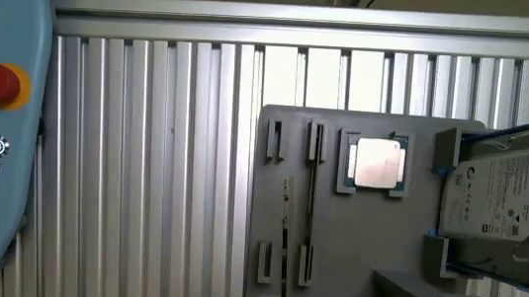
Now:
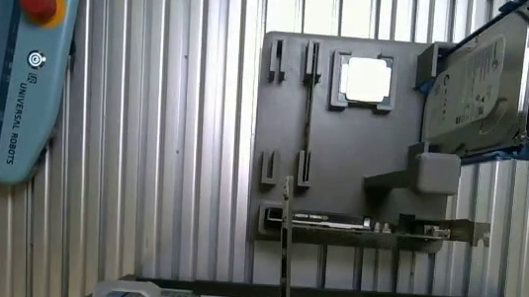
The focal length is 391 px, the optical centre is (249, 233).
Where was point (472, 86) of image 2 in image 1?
[503, 195]
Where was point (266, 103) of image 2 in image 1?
[263, 187]
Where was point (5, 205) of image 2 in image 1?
out of view
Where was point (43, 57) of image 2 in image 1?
[6, 144]
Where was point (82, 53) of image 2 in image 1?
[54, 127]
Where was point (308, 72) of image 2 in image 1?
[311, 156]
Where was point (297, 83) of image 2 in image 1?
[298, 164]
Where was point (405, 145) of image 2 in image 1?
[420, 234]
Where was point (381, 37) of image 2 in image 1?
[394, 108]
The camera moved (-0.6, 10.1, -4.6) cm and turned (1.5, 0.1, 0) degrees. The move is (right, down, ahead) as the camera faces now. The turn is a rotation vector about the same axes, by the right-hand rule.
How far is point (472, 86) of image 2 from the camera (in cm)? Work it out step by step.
Same point in image 1: (503, 195)
Lens distortion: small
Without the rotation = (503, 195) rotated by (-1.5, -0.1, 0) degrees = (501, 205)
Disparity in y = 205 - 86 = 119 px
Pixels from centre = 205 - 233 = -28 px
Depth = (focal length * move down - pixels from centre * move ahead) / disparity = (391 * 10.1 - (-28) * (-4.6)) / 119 = (3949.1 - 128.8) / 119 = 3820.3 / 119 = 32.1 cm
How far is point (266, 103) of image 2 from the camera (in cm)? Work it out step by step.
Same point in image 1: (263, 187)
Lens distortion: small
Without the rotation = (263, 187) rotated by (-1.5, -0.1, 0) degrees = (262, 197)
Disparity in y = 197 - 103 = 94 px
Pixels from centre = 197 - 233 = -36 px
Depth = (focal length * move down - pixels from centre * move ahead) / disparity = (391 * 10.1 - (-36) * (-4.6)) / 94 = (3949.1 - 165.6) / 94 = 3783.5 / 94 = 40.2 cm
